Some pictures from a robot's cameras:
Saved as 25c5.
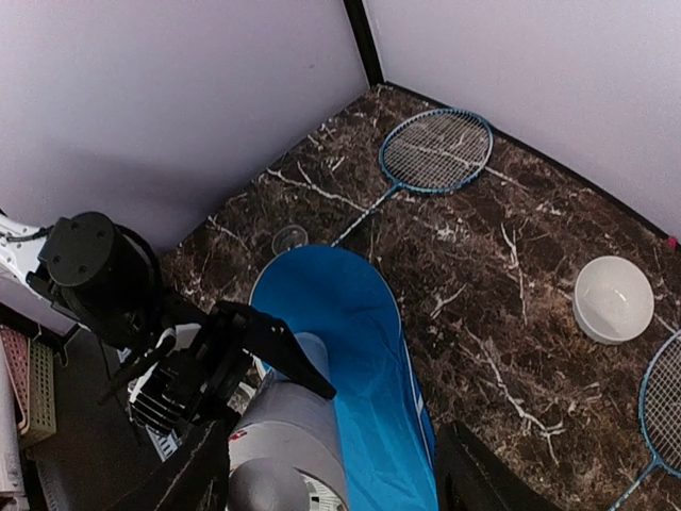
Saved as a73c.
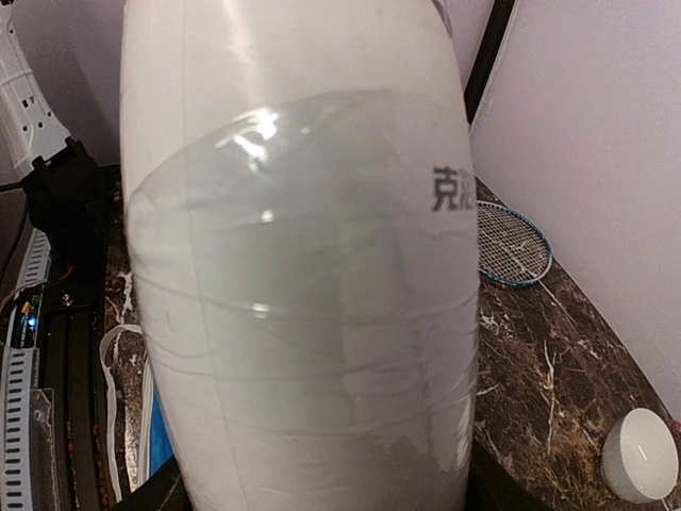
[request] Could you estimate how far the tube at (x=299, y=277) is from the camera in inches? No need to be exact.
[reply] 2 in
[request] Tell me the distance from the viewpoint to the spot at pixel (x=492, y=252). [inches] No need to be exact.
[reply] 22 in
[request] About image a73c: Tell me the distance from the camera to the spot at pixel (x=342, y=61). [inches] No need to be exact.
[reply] 2 in
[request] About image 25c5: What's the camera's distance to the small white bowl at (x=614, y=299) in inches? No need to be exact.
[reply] 15 in
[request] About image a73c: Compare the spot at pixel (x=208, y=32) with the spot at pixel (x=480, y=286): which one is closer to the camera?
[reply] the spot at pixel (x=208, y=32)
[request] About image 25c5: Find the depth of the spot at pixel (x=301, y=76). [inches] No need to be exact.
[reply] 29 in
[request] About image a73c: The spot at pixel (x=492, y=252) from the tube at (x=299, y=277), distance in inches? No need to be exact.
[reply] 23 in
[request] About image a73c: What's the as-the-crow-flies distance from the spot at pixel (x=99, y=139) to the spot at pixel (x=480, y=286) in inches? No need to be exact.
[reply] 26 in
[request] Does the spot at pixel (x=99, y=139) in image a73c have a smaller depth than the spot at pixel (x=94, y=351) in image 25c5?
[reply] yep
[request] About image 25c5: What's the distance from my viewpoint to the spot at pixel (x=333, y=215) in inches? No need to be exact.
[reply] 25 in
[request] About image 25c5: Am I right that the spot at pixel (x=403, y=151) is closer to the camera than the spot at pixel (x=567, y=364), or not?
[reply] nope
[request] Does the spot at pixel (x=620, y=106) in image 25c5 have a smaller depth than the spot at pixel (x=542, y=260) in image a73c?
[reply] yep
